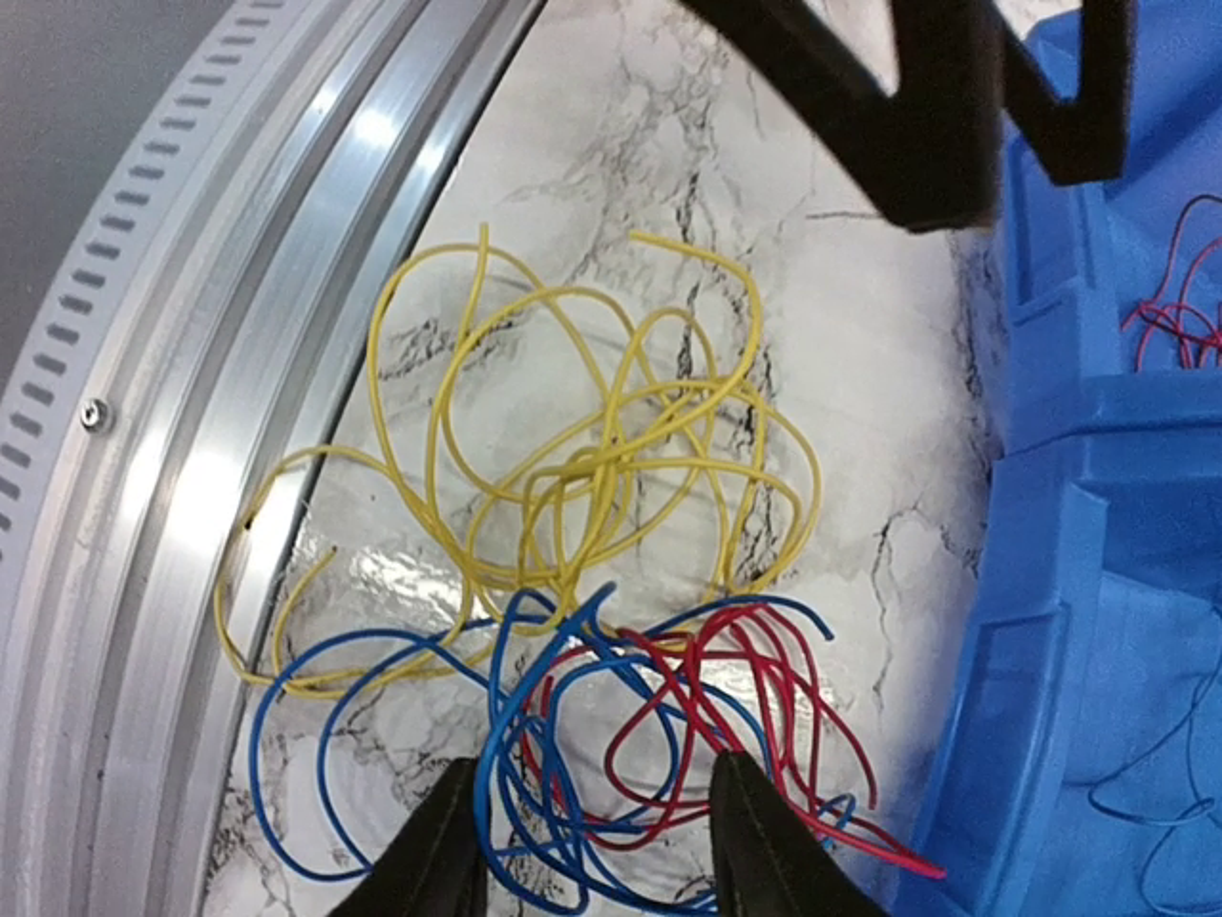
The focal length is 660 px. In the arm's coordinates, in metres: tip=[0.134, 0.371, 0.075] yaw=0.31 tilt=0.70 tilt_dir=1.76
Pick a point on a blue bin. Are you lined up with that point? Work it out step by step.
Blue bin: pixel (1089, 247)
Going straight down, the gripper lands at: (574, 722)
Gap right in the picture ≈ 0.130 m
Gap up in the picture ≈ 0.112 m
Picture right, in the arm's axes = (cos(yaw), sin(yaw)) = (cos(0.31), sin(0.31)) = (0.952, 0.305)
Picture up, in the arm's axes = (-sin(yaw), cos(yaw)) = (-0.305, 0.952)
Move = gap right · picture right + gap up · picture up = 0.130 · (0.952, 0.305) + 0.112 · (-0.305, 0.952) = (0.090, 0.146) m
New position = tip + move = (0.134, 0.371) + (0.090, 0.146) = (0.224, 0.517) m
Distance to move = √(0.090² + 0.146²) = 0.172 m
Lined up (within 0.02 m)? 0.172 ≥ 0.02, so no
